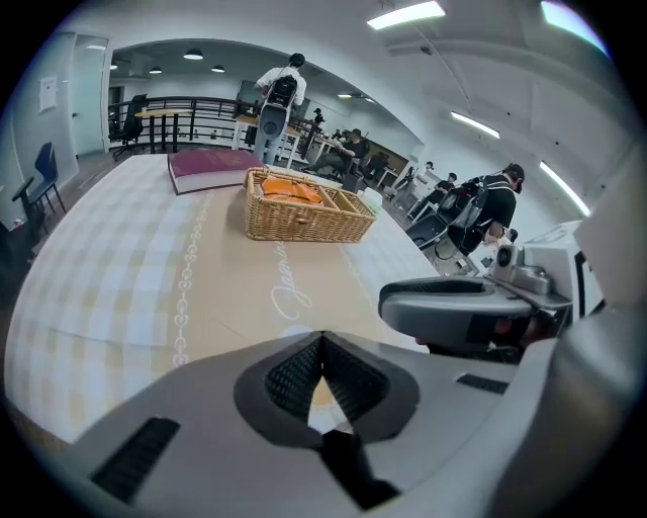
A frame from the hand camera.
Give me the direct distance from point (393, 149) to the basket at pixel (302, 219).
approx 569.3 centimetres
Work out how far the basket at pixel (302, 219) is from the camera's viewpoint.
About 28.2 centimetres from the camera.
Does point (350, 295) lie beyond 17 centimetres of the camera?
Yep.
